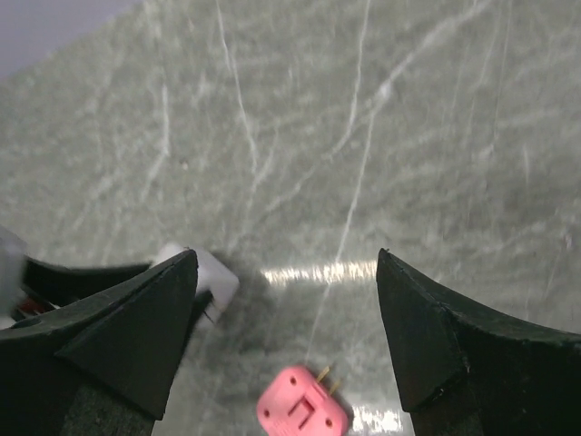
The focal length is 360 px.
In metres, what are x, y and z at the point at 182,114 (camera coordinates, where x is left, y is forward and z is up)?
(0.140, 0.433, 0.123)

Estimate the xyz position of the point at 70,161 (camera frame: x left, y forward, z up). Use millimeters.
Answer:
(331, 517, 80)

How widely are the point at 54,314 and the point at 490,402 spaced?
0.095 m

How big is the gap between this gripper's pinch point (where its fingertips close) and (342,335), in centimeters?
16.7

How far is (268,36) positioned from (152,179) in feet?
0.701

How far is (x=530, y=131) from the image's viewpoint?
26.2 centimetres

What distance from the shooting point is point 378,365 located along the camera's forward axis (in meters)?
0.273

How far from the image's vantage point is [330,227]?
1.034 ft

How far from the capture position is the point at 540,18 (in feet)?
0.907

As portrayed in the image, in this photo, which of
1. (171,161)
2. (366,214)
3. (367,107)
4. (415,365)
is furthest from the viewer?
(171,161)

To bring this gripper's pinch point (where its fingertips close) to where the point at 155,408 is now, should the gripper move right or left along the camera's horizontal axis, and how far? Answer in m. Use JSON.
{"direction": "left", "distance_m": 0.038}

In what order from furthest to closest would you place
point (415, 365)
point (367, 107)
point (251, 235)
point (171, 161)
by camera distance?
point (171, 161), point (251, 235), point (367, 107), point (415, 365)

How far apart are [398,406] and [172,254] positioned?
0.219m

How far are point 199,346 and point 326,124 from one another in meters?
0.248

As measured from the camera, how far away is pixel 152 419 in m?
0.106

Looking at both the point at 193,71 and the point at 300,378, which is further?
the point at 193,71

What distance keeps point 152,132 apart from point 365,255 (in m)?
0.317

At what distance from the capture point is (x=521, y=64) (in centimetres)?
27.5

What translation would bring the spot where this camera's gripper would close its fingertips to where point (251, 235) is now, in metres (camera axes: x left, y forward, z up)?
(0.039, 0.200, -0.001)

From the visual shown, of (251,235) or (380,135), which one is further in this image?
(251,235)

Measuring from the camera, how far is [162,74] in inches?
18.35

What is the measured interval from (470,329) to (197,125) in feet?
1.309

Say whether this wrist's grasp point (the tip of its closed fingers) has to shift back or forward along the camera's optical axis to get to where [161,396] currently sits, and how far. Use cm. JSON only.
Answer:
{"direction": "back", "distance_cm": 3.8}

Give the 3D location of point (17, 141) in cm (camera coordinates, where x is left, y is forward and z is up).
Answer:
(47.5, 60.1, 12.7)

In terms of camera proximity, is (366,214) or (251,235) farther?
(251,235)

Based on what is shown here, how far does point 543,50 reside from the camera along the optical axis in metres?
0.270

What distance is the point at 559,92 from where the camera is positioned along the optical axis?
0.851 ft
